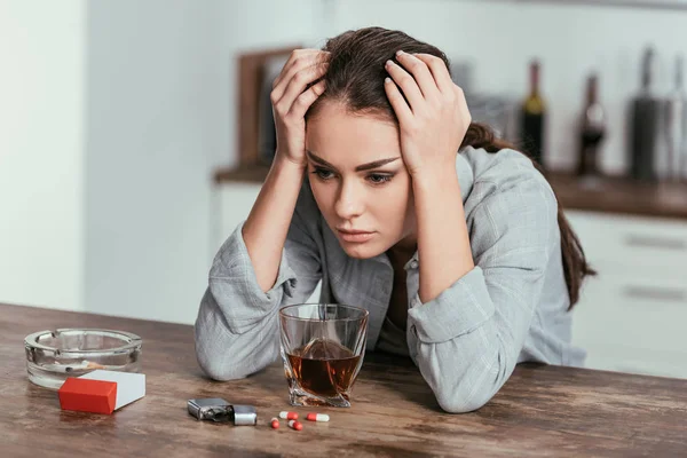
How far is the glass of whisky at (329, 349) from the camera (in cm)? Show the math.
Edges: (320, 303), (320, 406)
True size ≈ 10.0 cm
Apparent size = 406 - 303 = 103 px
Focal length ≈ 1450 px
Distance from the camera = focal length * true size / apparent size = 1450 * 10.0 / 103 = 140.8 cm
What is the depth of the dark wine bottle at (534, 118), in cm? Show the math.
Edges: (535, 60), (530, 157)
True size ≈ 21.9 cm
Apparent size = sqrt((535 - 530)^2 + (157 - 60)^2) = 97 px
Distance from the camera = focal length * true size / apparent size = 1450 * 21.9 / 97 = 327.4 cm
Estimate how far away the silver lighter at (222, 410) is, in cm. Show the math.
Edges: (186, 406), (257, 416)
True size ≈ 6.6 cm
Apparent size = sqrt((257 - 186)^2 + (416 - 406)^2) = 72 px
Distance from the camera = focal length * true size / apparent size = 1450 * 6.6 / 72 = 132.9 cm
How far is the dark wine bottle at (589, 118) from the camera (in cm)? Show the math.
Edges: (595, 74), (589, 175)
True size ≈ 22.4 cm
Apparent size = sqrt((595 - 589)^2 + (175 - 74)^2) = 101 px
Distance from the camera = focal length * true size / apparent size = 1450 * 22.4 / 101 = 321.6 cm
